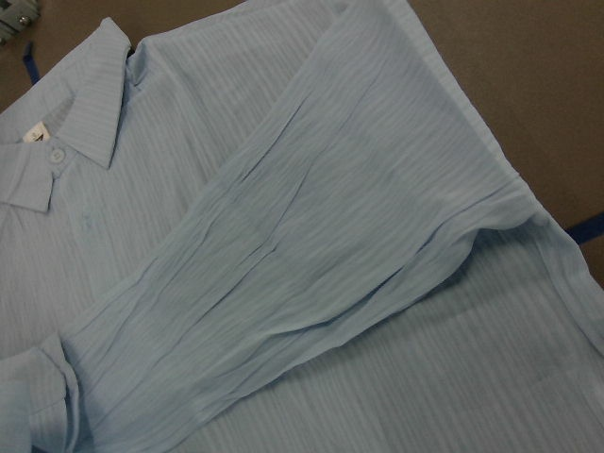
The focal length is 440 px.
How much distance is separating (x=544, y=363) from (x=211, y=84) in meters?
0.28

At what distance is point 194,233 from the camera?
30.1 centimetres

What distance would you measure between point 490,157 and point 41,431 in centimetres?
33.8

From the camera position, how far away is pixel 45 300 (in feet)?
1.11

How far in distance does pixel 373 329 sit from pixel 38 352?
0.25 meters

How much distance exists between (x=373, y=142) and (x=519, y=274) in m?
0.11

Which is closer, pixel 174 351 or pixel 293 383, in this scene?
pixel 293 383

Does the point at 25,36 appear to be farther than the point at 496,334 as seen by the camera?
Yes

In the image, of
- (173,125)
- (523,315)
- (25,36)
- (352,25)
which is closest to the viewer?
(523,315)

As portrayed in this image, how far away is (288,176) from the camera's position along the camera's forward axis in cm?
28.5

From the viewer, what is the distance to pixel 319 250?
0.27m

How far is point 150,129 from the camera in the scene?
335 millimetres

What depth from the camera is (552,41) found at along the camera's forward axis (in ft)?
0.81

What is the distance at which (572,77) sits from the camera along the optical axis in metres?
0.24

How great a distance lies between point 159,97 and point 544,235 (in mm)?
280

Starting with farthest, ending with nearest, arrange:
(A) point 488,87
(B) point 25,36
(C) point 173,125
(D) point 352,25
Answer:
(B) point 25,36 > (C) point 173,125 > (D) point 352,25 > (A) point 488,87

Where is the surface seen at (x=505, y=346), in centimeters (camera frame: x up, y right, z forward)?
(-6.2, 10.4, 22.3)

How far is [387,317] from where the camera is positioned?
24.5 centimetres

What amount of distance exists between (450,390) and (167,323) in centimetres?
18.2

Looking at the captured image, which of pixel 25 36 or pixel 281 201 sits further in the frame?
pixel 25 36

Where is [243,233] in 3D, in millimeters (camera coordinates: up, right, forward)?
(-6, -40, 288)

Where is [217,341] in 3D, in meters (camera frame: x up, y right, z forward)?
(-0.074, -0.054, 0.277)

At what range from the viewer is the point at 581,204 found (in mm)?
226
